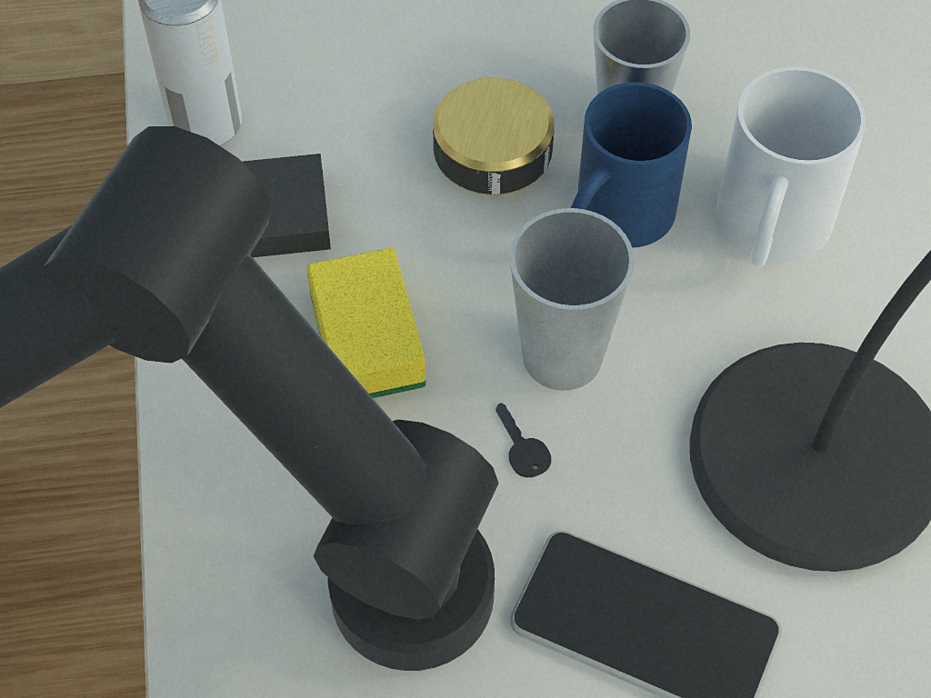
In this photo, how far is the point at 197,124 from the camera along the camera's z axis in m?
1.12

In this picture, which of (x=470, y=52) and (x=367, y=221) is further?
(x=470, y=52)

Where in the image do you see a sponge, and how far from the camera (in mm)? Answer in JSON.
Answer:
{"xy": [369, 320], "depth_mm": 1030}

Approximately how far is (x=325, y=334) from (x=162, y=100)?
0.23 m

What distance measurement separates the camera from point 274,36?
1208mm

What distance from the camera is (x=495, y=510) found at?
3.269 ft

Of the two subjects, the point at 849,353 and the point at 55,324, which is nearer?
the point at 55,324

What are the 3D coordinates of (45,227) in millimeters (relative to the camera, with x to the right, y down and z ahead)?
(-569, -164, 2174)

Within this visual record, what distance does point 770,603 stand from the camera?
3.159ft

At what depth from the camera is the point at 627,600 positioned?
37.61 inches

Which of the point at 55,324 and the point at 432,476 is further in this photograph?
the point at 432,476

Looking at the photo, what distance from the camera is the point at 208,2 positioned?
104.4 centimetres

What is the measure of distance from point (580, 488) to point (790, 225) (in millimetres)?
227

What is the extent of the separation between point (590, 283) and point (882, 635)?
0.28 m

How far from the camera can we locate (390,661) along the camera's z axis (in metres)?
0.93

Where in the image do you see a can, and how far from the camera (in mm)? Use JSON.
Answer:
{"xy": [493, 135], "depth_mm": 1111}

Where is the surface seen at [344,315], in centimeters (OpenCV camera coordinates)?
(-7.8, -2.1, 103.2)

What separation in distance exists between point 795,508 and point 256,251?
1.303 feet

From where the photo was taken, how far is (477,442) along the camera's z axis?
3.353 feet
